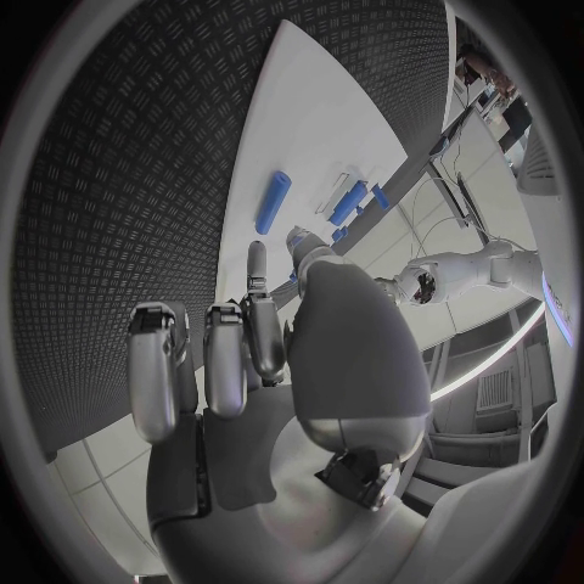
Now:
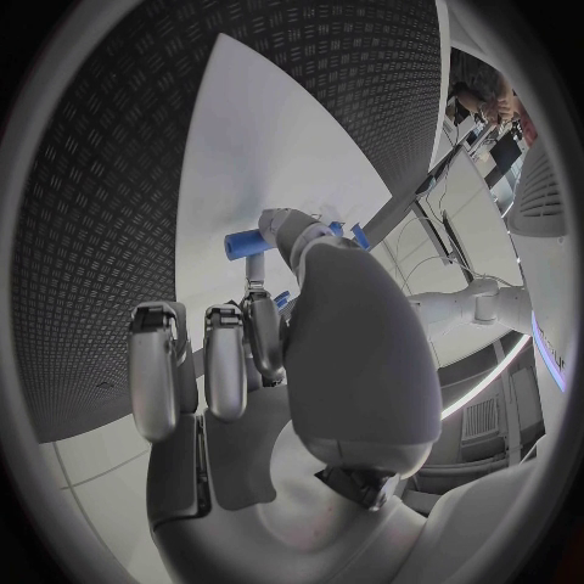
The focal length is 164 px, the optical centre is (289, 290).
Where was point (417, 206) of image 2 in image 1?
[432, 167]
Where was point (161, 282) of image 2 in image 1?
[205, 245]
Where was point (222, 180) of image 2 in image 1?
[270, 141]
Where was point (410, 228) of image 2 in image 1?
[425, 189]
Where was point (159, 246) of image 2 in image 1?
[208, 206]
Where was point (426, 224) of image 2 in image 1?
[441, 185]
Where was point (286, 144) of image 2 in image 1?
[322, 109]
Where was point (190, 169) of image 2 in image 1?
[246, 130]
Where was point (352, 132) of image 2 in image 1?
[373, 97]
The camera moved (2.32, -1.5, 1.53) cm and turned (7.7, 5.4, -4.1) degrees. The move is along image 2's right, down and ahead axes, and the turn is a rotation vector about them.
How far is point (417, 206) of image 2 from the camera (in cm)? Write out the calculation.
Same point in image 1: (432, 167)
Lens distortion: too large to triangulate
Depth by eye ~ 70.1 cm
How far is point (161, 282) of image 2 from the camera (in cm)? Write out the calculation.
Same point in image 1: (205, 245)
Lens distortion: too large to triangulate
Depth by eye ~ 11.6 cm
